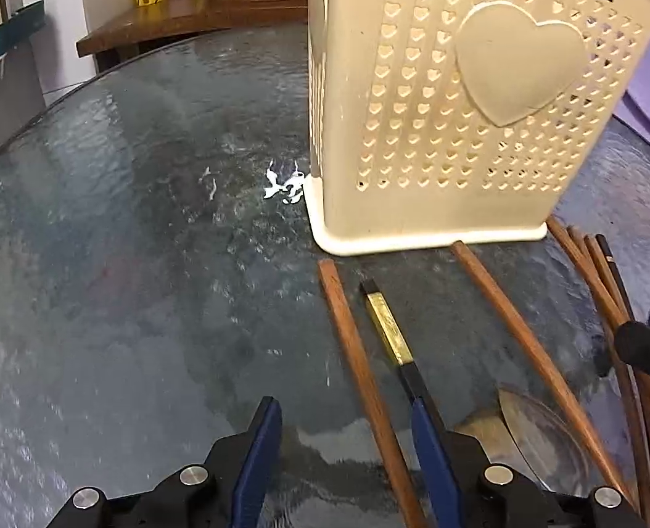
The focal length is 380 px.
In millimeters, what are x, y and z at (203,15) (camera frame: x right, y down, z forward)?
(-226, -459, 559)

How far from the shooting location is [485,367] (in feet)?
0.470

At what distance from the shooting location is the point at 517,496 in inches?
2.25

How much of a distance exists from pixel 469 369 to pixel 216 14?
703mm

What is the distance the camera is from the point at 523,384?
0.452 feet

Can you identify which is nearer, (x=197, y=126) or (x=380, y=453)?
(x=380, y=453)

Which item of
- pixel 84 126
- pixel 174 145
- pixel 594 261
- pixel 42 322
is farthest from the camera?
pixel 84 126

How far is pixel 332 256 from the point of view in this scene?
0.177 meters

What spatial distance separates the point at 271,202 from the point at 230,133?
0.084m

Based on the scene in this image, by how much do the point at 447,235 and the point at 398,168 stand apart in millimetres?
52

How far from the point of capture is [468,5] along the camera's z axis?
0.090 meters

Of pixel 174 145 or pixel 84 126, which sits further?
pixel 84 126

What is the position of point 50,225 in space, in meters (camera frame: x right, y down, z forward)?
(-0.171, -0.029, 0.191)

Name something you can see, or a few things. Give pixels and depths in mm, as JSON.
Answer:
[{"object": "cream perforated utensil holder", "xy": [471, 95], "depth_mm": 118}]

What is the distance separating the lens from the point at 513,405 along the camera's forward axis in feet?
0.432

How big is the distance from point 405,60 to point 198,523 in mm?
135

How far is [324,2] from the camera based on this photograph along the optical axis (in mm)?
103

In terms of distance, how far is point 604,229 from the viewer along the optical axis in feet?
0.692
